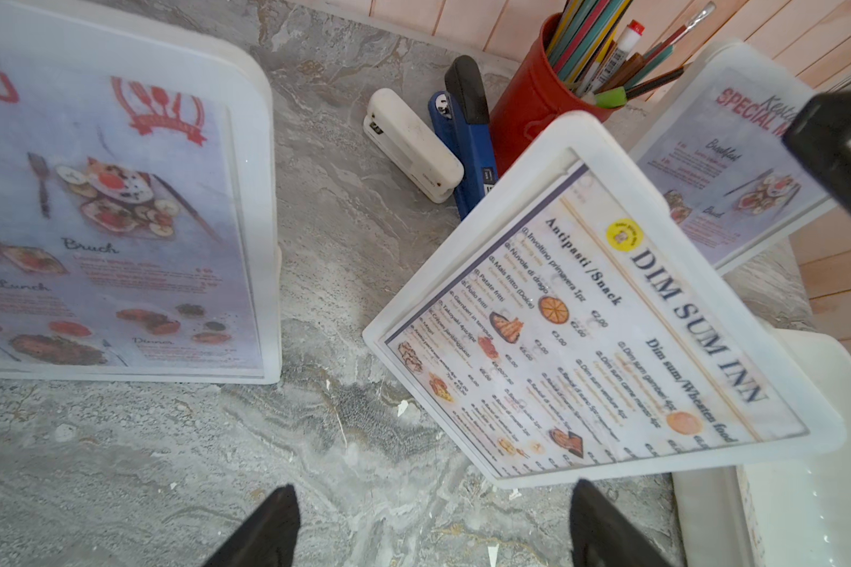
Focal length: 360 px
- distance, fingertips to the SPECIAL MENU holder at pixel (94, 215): 146 millimeters
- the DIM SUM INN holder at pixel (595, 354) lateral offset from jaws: right by 80 millimeters
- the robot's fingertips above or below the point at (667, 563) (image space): above
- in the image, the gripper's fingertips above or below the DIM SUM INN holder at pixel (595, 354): below
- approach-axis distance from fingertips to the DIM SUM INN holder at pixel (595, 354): 84 millimeters
